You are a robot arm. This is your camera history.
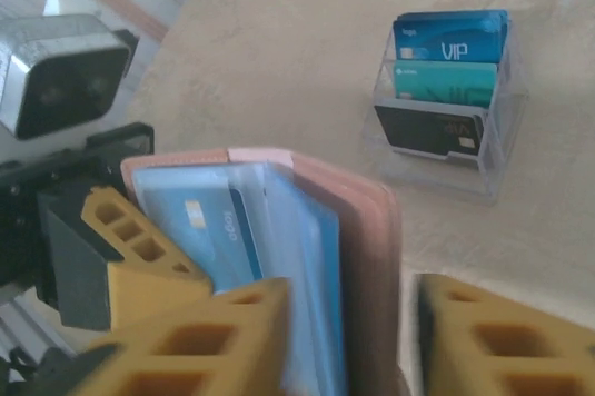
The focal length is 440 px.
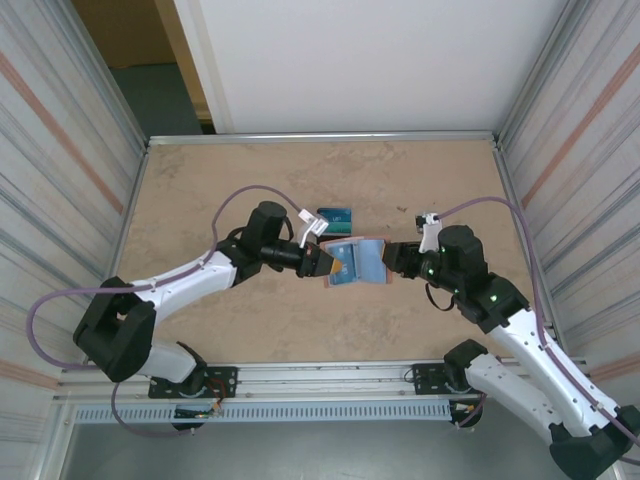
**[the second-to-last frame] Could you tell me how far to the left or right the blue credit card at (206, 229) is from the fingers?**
Left 5.8 cm.

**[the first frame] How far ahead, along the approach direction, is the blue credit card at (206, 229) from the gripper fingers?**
Around 6.5 cm.

